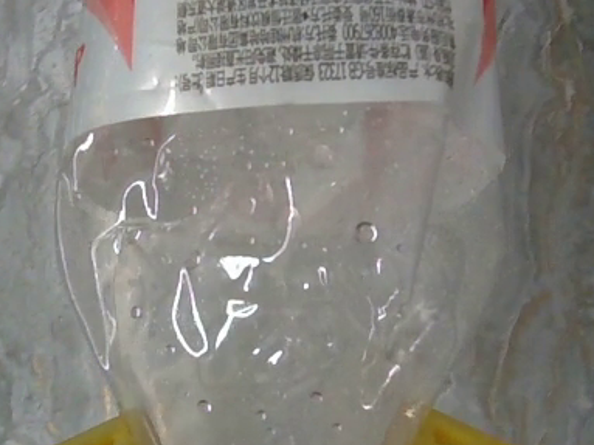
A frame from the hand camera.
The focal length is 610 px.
Can you tell how far pixel <169, 61> is from the camera, in inches? No need to be exact.
Answer:
3
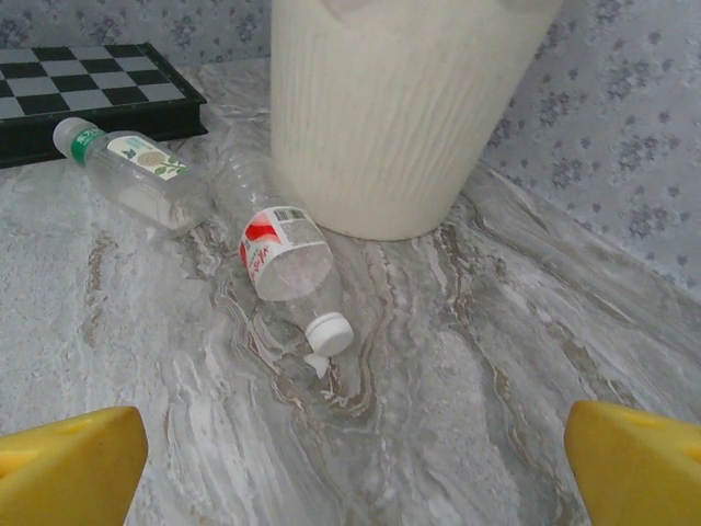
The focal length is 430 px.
Can you tell how far pixel <229, 72> is from the camera, in inches? No need to be exact.
Answer:
26
